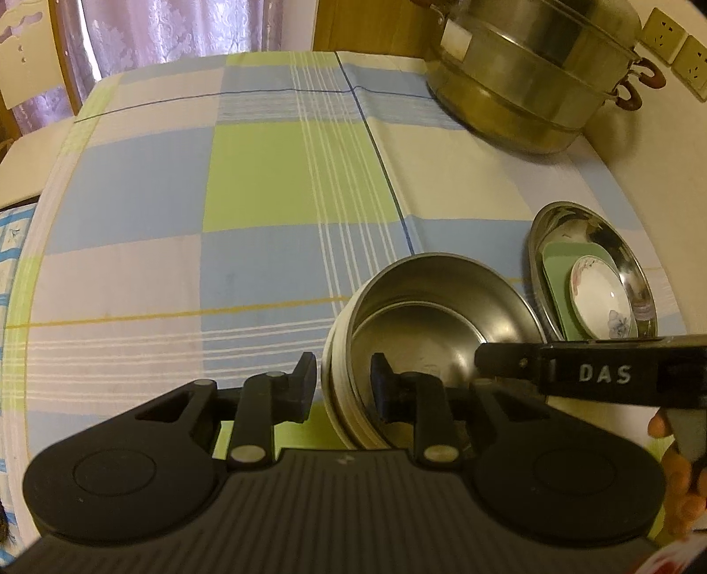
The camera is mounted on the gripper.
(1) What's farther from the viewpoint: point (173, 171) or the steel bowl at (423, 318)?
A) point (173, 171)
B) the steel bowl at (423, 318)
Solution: A) point (173, 171)
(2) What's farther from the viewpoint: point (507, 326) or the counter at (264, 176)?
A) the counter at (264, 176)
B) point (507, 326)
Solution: A) the counter at (264, 176)
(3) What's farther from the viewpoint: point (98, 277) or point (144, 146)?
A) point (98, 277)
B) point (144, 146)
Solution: B) point (144, 146)
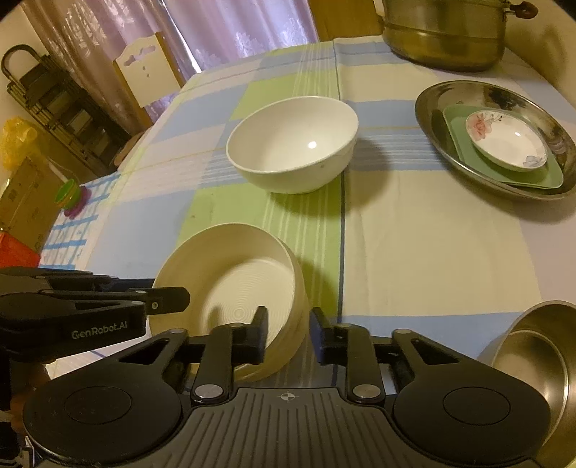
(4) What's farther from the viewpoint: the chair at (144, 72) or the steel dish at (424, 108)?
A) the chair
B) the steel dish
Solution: A) the chair
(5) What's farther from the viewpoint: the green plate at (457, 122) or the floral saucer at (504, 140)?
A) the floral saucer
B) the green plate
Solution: B) the green plate
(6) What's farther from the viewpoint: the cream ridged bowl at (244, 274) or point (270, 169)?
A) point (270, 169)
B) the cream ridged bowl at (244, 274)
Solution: A) point (270, 169)
